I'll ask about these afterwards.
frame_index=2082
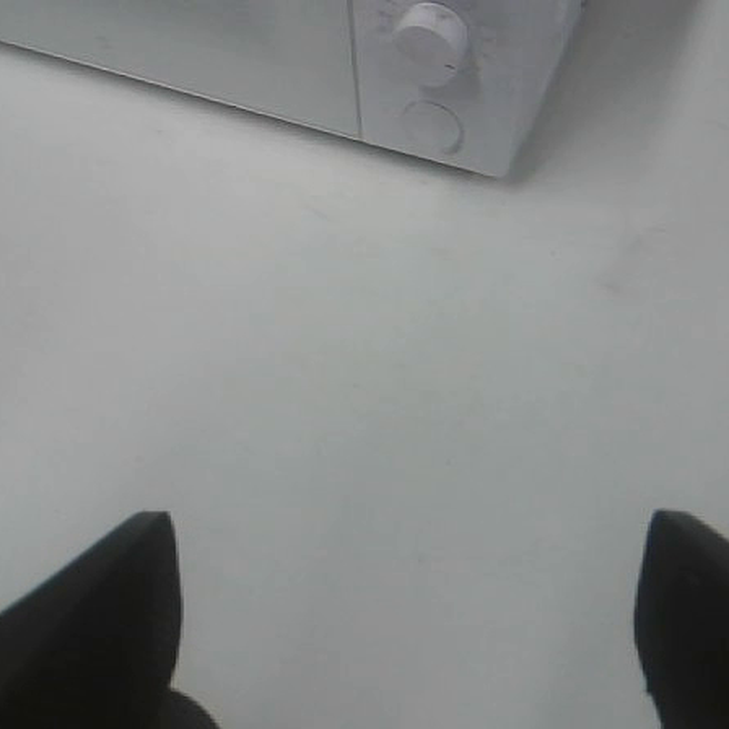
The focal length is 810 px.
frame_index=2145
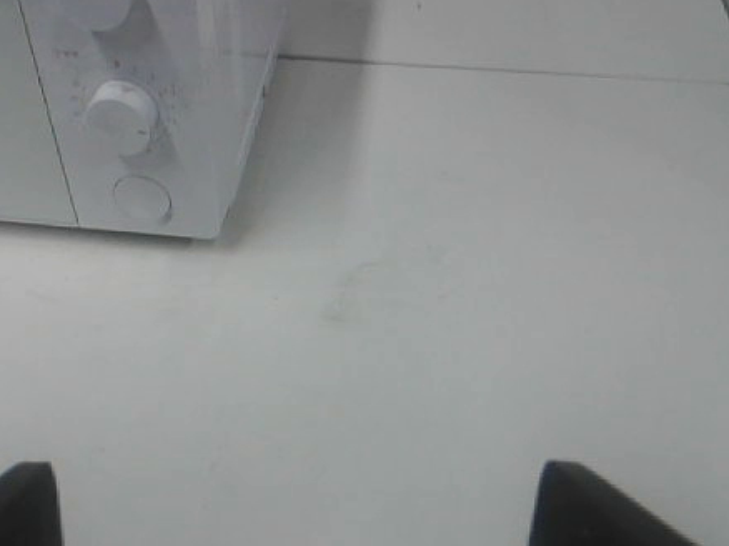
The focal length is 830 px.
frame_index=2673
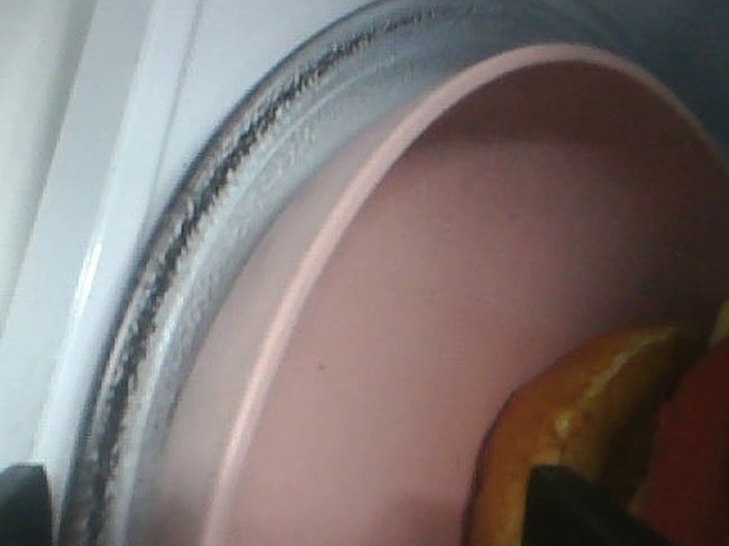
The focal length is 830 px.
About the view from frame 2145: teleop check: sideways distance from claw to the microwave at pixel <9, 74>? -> Approximately 15 centimeters left.
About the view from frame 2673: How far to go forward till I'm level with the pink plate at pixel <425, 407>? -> Around 6 centimeters forward.
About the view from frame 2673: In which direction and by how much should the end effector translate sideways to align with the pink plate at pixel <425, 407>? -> 3 centimeters right to line up with the pink plate at pixel <425, 407>.
